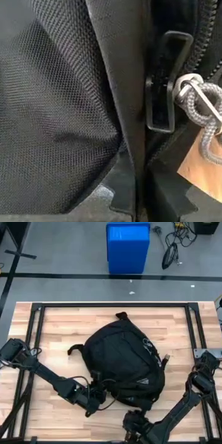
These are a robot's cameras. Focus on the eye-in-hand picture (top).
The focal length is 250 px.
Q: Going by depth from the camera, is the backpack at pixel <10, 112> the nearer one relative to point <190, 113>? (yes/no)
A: no
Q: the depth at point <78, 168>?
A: Approximately 11.7 cm.
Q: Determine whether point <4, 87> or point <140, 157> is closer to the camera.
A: Point <140, 157> is closer to the camera.
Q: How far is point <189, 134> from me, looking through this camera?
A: Somewhere near 11.3 cm.
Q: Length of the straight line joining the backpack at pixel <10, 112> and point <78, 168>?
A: Estimated: 4.7 cm.
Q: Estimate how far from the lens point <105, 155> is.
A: It's 11.3 cm away.
